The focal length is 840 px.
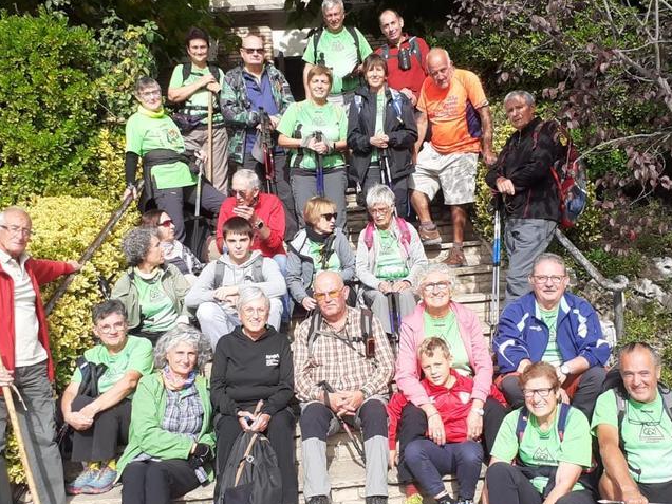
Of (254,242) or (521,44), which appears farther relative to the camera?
(521,44)

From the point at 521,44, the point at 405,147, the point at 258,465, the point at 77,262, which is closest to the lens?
the point at 258,465

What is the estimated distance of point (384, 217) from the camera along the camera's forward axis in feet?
21.9

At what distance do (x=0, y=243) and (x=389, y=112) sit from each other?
3794 millimetres

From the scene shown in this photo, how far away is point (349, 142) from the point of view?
25.0 feet

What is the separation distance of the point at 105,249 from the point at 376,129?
2661 mm

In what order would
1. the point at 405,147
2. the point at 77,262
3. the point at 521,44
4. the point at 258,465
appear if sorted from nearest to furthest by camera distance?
1. the point at 258,465
2. the point at 77,262
3. the point at 405,147
4. the point at 521,44

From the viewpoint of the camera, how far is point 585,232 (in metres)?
8.05

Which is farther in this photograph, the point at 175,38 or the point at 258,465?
the point at 175,38

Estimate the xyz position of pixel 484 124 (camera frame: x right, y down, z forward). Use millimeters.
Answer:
(1376, -1185, 7771)

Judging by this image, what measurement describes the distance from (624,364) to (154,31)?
22.8 feet

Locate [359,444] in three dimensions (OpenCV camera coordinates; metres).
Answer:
(0.17, 1.36, 5.91)

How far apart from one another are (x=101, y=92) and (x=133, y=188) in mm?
1819

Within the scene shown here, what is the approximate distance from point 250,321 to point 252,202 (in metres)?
1.63

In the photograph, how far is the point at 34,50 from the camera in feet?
26.7

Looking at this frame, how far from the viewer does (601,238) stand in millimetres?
8094

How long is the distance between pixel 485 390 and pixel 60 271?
119 inches

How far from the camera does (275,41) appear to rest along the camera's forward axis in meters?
14.3

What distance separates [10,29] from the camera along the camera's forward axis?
811 cm

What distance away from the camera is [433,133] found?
7907 mm

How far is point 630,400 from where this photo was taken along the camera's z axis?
198 inches

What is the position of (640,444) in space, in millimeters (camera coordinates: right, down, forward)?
(1797, 1134, 4942)
